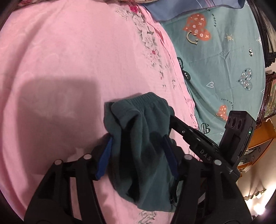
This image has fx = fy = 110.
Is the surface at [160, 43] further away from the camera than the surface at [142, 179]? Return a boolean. true
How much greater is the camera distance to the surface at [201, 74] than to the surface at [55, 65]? about 42.2 centimeters
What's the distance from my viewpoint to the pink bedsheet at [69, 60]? about 9.1 centimeters
